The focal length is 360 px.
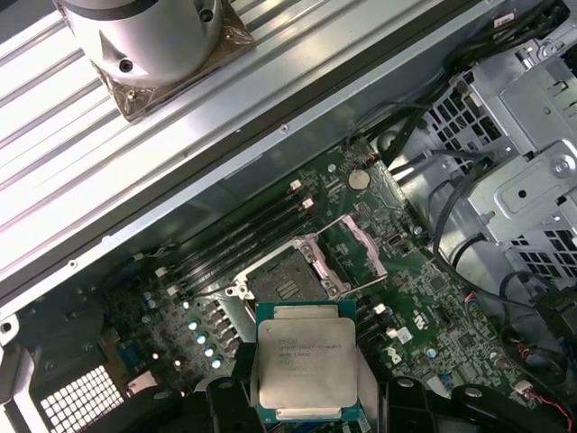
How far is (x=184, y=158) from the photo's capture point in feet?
1.195

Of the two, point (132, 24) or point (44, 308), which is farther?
point (132, 24)

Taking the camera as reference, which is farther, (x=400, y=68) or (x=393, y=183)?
(x=393, y=183)

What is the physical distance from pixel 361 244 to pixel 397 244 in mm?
33

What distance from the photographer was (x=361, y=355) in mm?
143

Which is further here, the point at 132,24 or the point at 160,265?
the point at 160,265

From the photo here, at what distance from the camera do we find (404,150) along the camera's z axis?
363 millimetres

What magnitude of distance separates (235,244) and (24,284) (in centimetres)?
17.5

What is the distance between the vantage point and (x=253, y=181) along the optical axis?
29.7 centimetres

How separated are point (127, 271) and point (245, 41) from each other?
25.5cm

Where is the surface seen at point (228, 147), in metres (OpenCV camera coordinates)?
(-0.032, -0.041, 0.199)

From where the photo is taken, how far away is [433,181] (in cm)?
35.6

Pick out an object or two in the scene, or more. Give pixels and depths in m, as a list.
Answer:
- cpu [306,370]: 0.153 m
- cover [369,246]: 0.287 m

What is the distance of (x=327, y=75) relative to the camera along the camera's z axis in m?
0.198

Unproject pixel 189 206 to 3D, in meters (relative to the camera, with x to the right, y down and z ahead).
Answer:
(-0.070, -0.010, 0.258)

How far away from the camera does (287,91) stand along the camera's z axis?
1.197 ft

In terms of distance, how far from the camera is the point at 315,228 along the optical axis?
342 millimetres

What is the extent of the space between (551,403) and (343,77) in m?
0.335
